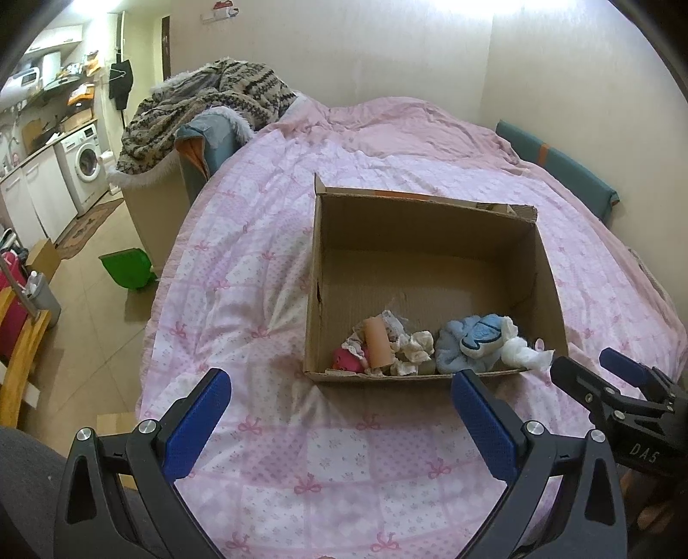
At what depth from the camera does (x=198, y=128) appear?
0.384 m

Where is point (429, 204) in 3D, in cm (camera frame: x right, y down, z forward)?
(9.6, -9.5, 26.5)

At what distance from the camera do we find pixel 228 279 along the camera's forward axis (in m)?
0.348

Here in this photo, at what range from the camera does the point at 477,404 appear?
0.083 m

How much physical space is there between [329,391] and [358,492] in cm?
11.0

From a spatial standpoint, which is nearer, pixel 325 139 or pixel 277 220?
pixel 277 220

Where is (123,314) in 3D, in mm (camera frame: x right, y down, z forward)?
(-943, 92, 859)

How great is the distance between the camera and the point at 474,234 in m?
0.304

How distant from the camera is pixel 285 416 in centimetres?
24.0

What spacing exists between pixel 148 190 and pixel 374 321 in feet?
2.519

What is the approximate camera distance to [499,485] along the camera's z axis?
18.1 cm

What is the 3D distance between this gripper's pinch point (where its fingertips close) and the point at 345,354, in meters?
0.128

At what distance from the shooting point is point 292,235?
16.90 inches

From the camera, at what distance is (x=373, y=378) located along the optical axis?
198 millimetres

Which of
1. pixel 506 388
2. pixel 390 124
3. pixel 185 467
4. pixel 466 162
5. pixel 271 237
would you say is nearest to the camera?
pixel 185 467

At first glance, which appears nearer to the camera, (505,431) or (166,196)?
(505,431)

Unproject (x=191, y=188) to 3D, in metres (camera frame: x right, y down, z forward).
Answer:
(-0.326, -0.228, 0.478)

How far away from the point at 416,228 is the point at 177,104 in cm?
84.9

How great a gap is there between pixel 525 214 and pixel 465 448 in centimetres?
31.0

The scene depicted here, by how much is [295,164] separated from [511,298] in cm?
57.4

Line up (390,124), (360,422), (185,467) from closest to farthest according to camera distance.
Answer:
1. (185,467)
2. (360,422)
3. (390,124)

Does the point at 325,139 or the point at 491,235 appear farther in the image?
the point at 325,139

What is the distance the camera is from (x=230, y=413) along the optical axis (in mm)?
235

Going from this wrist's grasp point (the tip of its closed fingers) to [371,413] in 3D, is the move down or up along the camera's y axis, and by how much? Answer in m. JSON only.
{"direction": "down", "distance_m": 0.089}

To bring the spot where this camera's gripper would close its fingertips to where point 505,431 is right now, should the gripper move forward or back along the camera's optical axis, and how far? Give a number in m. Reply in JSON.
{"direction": "back", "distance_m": 0.067}

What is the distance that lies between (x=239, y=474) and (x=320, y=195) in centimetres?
29.1

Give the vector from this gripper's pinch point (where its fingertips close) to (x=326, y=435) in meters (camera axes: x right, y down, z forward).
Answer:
(-0.014, 0.104, 0.101)
